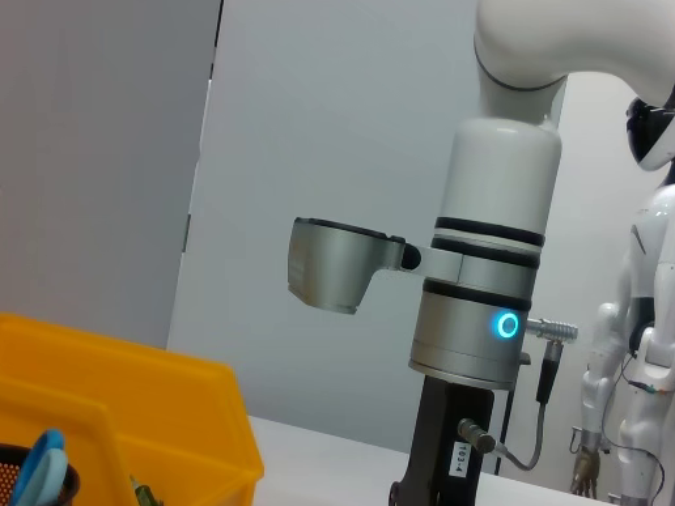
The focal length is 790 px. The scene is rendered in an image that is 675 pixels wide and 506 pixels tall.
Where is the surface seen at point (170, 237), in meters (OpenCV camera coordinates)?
(-0.183, -0.017, 0.873)

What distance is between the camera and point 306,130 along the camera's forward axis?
89.3 centimetres

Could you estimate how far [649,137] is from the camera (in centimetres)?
202.8

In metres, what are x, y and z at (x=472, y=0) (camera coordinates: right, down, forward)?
(0.147, -0.275, 0.879)

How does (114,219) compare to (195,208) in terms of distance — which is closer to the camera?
(114,219)

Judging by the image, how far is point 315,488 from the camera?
665 millimetres

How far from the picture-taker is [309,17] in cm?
88.4

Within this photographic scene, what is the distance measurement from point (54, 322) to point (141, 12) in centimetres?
29.0

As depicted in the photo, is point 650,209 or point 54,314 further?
point 650,209

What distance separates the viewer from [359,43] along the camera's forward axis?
88.4 centimetres

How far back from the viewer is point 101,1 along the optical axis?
66.5cm

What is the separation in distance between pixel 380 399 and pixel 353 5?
0.44 m

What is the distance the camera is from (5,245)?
60.2 cm

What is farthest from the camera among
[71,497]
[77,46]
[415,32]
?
[415,32]

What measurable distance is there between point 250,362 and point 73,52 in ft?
1.34

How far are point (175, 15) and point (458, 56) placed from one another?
30.9 cm

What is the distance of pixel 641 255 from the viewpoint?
2030 millimetres

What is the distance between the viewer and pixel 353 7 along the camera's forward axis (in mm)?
881

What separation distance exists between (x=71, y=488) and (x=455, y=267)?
22.9cm

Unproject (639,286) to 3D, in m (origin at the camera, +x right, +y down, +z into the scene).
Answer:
(0.758, 0.086, 2.034)

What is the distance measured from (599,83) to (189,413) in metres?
2.38

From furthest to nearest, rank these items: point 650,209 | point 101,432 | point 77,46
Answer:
point 650,209, point 77,46, point 101,432
